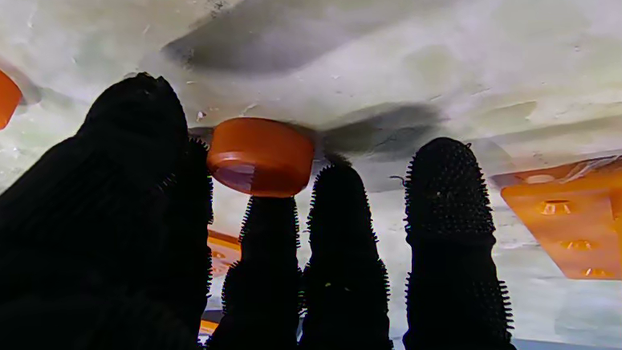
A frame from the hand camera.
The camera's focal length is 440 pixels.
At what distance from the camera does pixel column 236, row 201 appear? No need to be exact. 8 in.
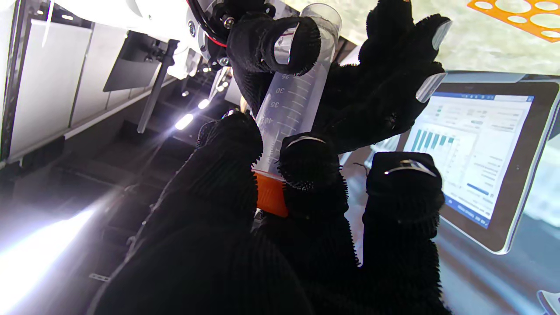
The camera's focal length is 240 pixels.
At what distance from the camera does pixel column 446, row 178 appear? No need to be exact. 24 in.
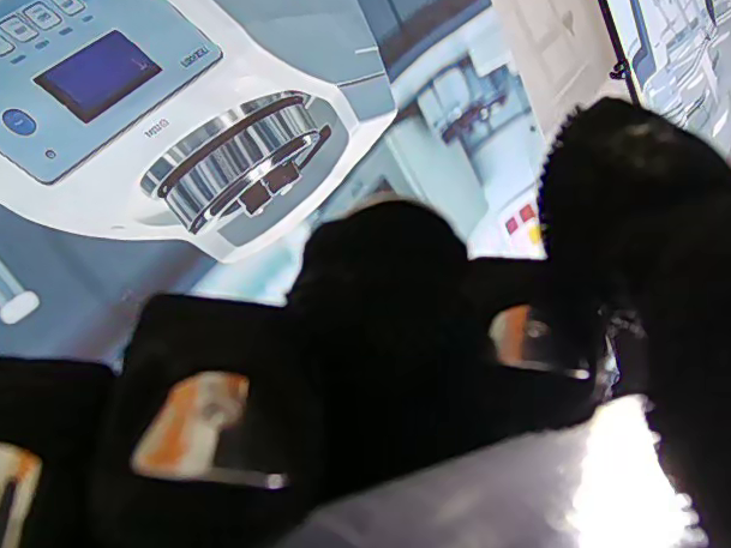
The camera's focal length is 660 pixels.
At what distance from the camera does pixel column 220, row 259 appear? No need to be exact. 29 in.
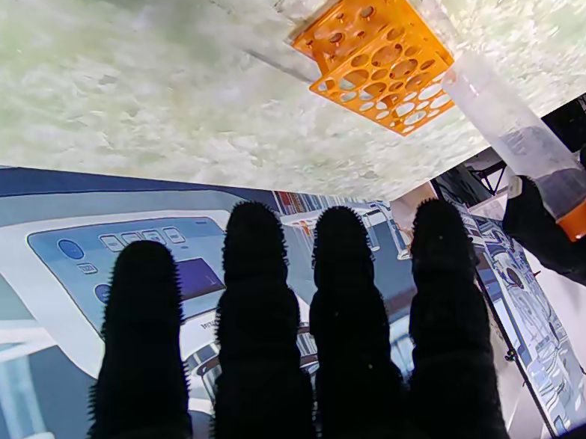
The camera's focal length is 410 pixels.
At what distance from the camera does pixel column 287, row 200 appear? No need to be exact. 37 in.
